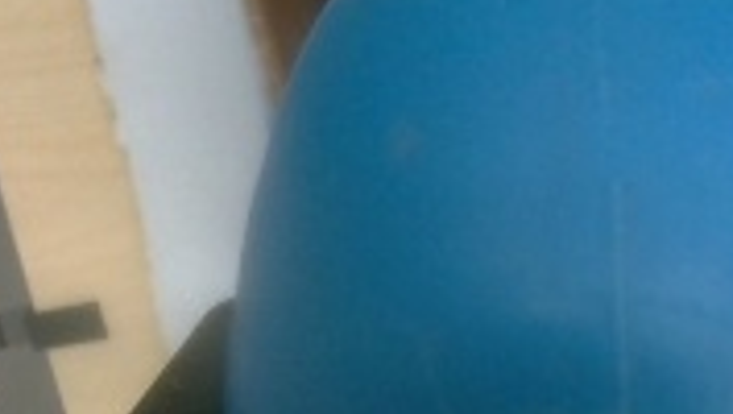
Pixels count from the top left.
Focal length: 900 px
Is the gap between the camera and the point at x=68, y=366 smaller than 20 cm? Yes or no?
No.
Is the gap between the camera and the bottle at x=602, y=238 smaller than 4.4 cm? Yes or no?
No.
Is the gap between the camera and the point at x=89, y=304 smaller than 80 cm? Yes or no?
Yes.
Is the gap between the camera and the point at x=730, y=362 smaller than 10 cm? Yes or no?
Yes.
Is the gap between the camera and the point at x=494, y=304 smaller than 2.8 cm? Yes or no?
No.
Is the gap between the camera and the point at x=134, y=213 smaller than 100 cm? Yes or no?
Yes.
